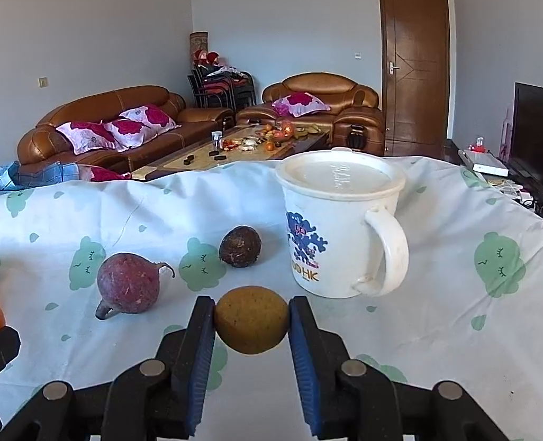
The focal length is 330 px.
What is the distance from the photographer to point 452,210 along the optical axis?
0.975ft

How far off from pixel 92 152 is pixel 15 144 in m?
0.87

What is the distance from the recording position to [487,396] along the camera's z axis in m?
0.15

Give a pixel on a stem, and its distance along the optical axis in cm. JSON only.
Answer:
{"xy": [128, 283], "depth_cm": 21.4}

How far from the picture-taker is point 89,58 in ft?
8.52

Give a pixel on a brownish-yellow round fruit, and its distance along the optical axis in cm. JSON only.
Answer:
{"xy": [251, 319], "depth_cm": 10.7}

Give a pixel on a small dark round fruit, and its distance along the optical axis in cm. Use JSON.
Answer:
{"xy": [240, 246], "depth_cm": 29.1}

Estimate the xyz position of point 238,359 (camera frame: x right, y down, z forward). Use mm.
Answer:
(-20, 92, 200)

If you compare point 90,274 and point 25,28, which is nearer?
point 90,274

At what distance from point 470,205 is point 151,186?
342 millimetres

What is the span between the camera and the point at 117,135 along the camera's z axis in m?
2.35

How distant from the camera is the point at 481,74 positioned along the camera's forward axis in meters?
2.42

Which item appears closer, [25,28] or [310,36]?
[25,28]

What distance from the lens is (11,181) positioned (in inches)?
41.17

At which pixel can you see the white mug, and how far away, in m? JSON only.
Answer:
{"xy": [337, 228], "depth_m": 0.220}

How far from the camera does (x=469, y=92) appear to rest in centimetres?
290.3

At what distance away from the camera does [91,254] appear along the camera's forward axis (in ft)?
1.00

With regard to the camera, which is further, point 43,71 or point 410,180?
point 43,71

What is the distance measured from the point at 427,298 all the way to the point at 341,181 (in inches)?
4.62

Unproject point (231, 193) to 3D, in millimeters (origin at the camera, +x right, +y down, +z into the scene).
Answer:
(-41, -28, 336)

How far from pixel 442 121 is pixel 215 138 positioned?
10.616ft
